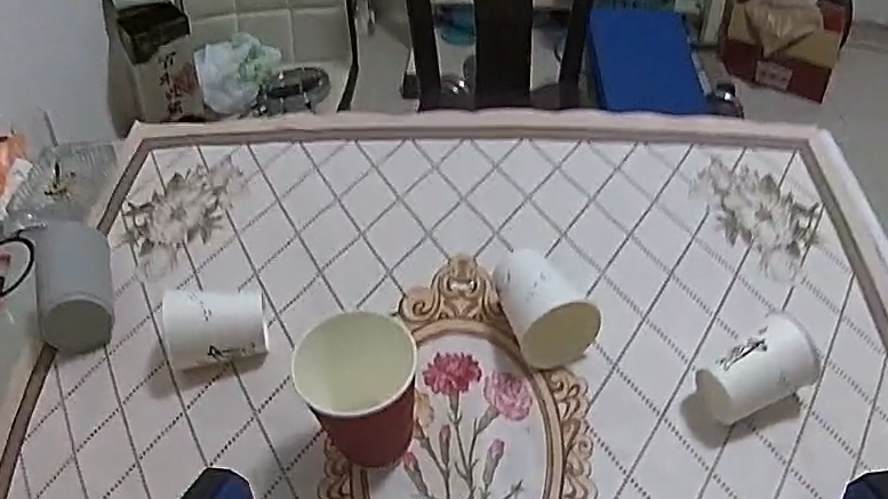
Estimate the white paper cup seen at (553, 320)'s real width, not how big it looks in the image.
2.5 in

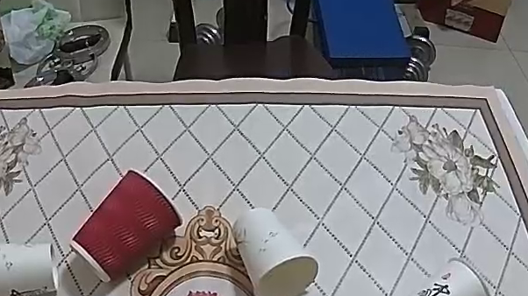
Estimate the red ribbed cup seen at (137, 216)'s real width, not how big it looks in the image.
3.0 in

